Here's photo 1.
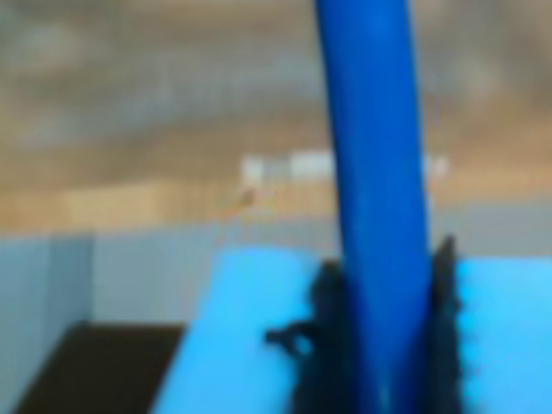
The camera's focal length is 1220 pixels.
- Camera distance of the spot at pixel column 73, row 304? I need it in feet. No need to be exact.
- I'd estimate 6 ft.
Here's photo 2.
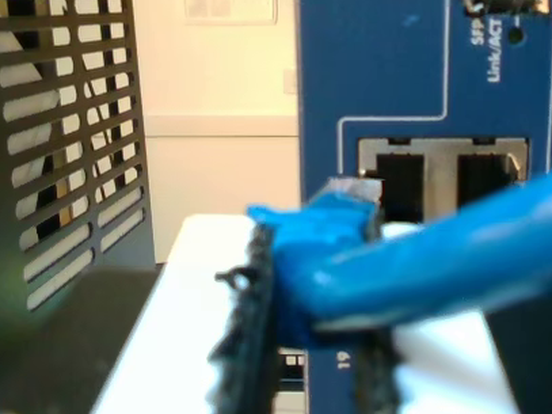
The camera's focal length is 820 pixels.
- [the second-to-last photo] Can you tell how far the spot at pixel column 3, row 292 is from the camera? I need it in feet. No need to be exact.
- 6 ft from the camera.
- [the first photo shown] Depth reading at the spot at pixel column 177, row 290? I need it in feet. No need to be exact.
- 6 ft or so.
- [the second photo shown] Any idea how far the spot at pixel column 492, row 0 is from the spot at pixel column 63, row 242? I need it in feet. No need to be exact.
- Close to 1 ft.
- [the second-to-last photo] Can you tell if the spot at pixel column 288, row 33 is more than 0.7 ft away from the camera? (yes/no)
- Yes.
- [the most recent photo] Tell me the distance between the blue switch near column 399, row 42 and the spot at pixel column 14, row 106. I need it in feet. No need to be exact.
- Roughly 1 ft.
